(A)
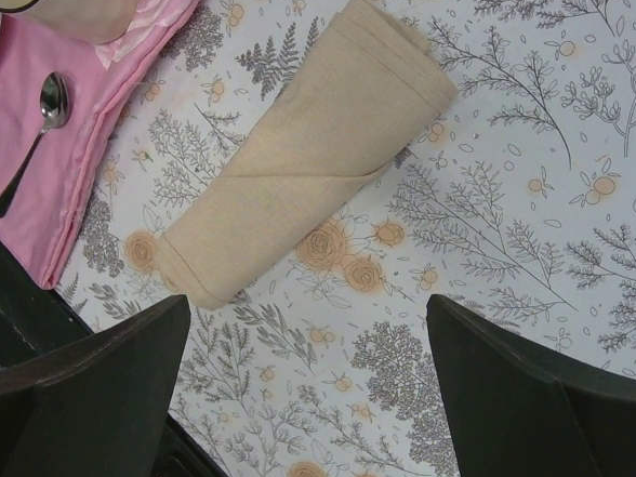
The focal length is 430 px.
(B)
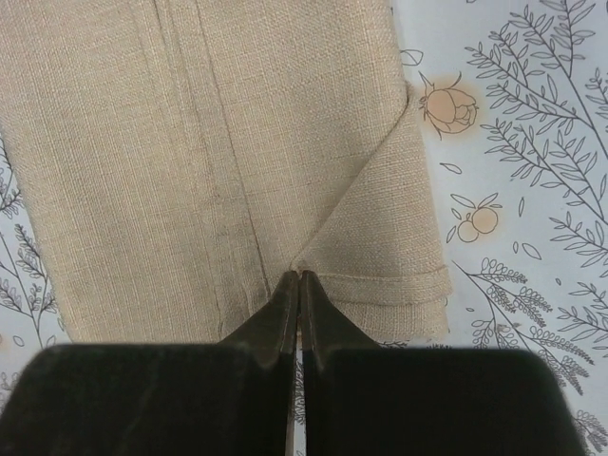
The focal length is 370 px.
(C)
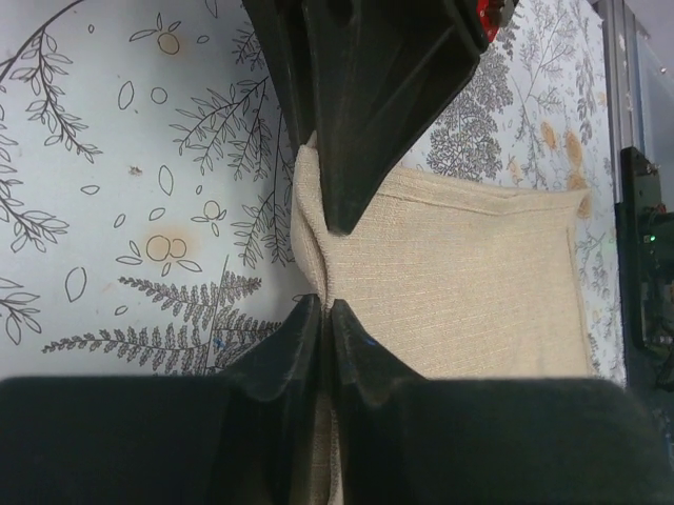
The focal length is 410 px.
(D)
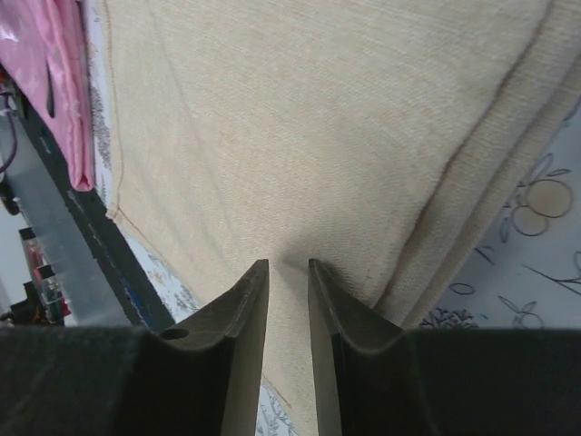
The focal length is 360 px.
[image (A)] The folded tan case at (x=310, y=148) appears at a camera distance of 31.3 cm.
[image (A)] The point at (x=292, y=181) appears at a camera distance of 31.6 cm.
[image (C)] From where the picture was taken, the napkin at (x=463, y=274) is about 22.3 cm away.
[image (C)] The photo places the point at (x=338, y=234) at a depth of 16.8 cm.
